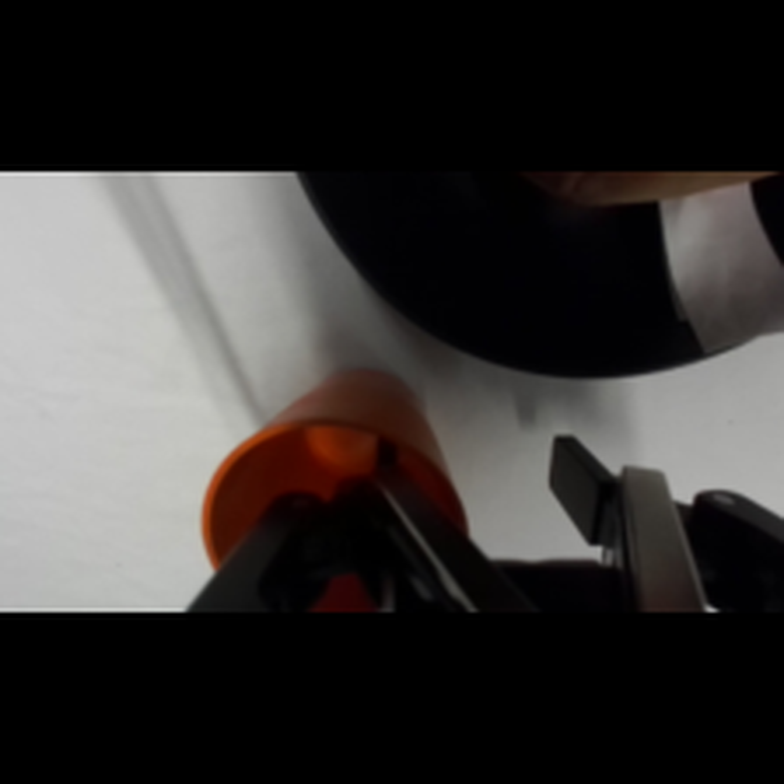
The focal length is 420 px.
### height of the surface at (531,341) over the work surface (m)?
0.051

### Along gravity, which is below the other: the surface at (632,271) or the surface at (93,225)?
surface at (93,225)

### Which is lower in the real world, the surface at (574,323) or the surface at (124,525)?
surface at (124,525)

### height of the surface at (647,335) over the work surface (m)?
0.050

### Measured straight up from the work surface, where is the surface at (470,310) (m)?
0.047

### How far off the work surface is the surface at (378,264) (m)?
0.057

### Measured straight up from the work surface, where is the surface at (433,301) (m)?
0.052

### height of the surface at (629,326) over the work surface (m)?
0.045

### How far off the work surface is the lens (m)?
0.182

